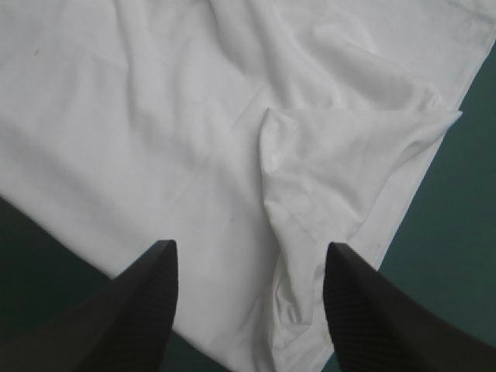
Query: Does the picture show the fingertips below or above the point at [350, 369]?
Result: Above.
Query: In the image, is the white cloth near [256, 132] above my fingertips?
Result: Yes.
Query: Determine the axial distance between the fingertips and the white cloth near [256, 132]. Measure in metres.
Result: 0.190 metres.
